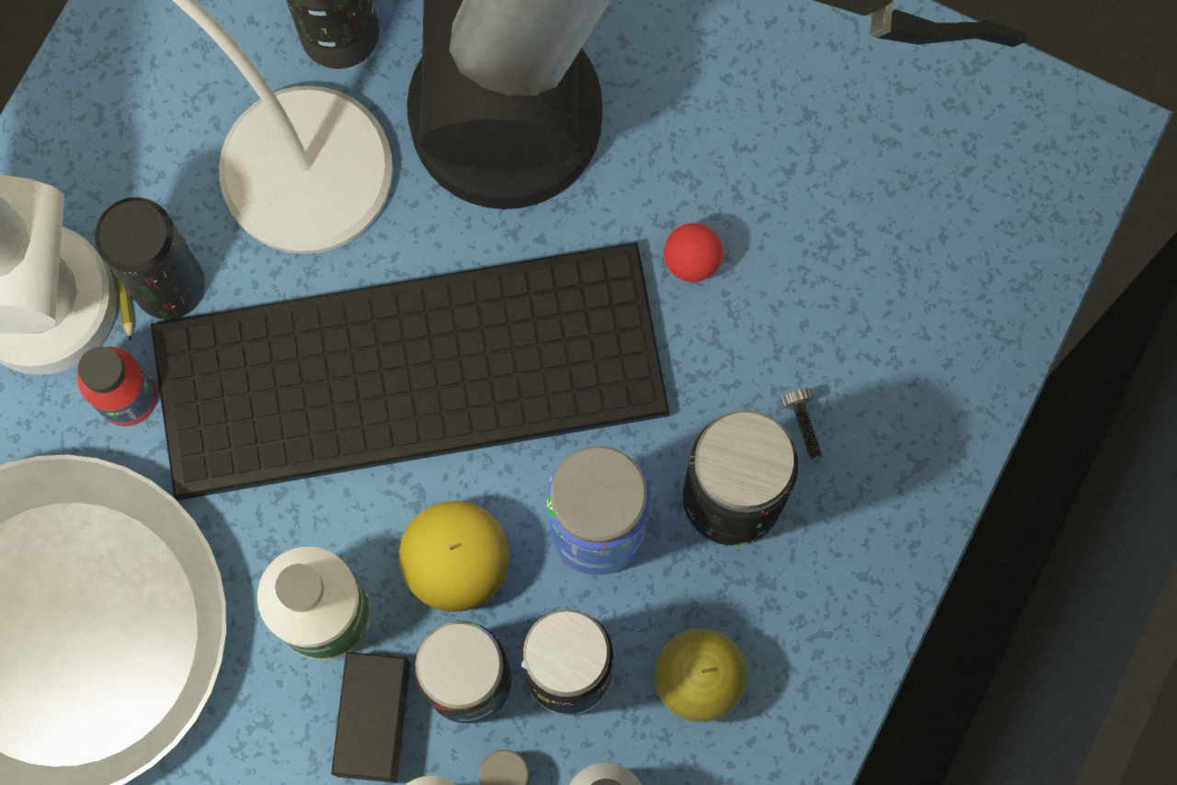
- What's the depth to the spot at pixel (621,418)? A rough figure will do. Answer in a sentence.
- The spot at pixel (621,418) sits about 1.6 m away.
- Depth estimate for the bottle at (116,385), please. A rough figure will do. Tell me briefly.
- Depth: 1.5 m.
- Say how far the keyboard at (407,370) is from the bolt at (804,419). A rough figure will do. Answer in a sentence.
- It comes to 0.3 m.
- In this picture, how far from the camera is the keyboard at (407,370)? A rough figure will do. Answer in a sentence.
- The camera is 1.6 m from the keyboard at (407,370).
